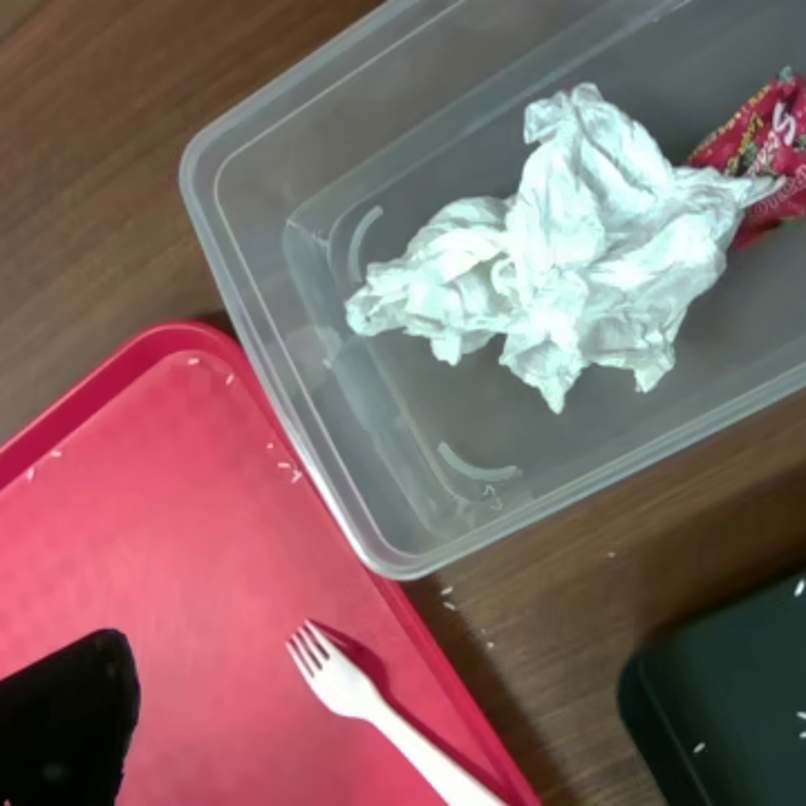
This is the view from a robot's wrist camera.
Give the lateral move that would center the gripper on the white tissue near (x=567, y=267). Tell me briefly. Looks like 3.3 cm to the right.
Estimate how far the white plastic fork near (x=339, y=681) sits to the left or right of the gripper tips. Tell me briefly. Roughly 7.2 cm to the left.
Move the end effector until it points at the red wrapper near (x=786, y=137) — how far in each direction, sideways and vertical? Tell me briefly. About 12.7 cm to the right and 4.5 cm up.
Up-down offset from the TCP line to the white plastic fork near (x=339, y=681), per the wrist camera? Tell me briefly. Just 20.3 cm down.
